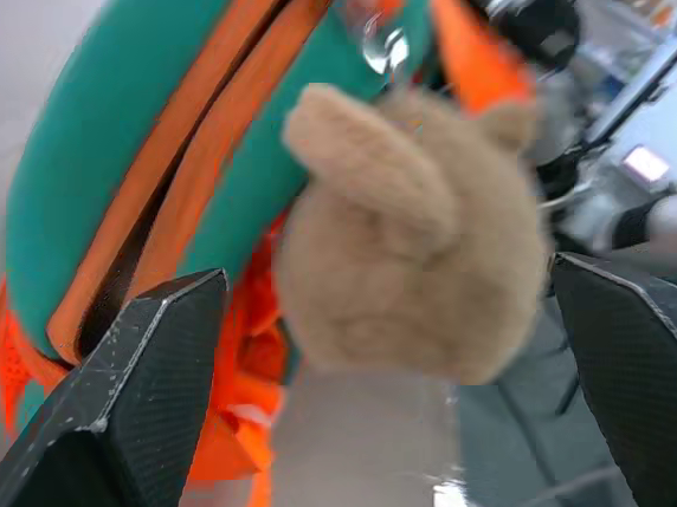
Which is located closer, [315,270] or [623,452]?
[623,452]

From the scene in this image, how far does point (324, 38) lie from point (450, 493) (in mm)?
306

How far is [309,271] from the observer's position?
12.1 cm

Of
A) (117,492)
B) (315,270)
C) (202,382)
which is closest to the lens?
(117,492)

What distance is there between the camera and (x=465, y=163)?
0.114 metres

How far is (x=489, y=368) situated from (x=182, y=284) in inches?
3.11

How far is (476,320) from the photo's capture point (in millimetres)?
115

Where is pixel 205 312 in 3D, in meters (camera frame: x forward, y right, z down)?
(0.089, -0.025, 0.011)

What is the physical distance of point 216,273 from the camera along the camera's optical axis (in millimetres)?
97

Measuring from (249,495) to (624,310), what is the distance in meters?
0.228

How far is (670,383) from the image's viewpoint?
6.4cm

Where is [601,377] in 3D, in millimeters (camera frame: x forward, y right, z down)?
(82, 47, 22)

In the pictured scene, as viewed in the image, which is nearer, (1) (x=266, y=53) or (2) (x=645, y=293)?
(2) (x=645, y=293)

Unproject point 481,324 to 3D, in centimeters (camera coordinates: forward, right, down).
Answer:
(11.5, 3.5, 1.8)

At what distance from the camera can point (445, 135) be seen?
115 millimetres

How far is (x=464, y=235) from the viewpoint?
0.111 metres

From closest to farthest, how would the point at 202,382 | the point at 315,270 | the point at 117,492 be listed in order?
the point at 117,492, the point at 202,382, the point at 315,270

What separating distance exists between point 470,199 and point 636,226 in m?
0.311

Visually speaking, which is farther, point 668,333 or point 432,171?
point 432,171

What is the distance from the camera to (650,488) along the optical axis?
2.69 inches

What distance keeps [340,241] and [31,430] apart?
0.069 m

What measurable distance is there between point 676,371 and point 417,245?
5.3 cm

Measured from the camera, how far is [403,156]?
0.096 metres
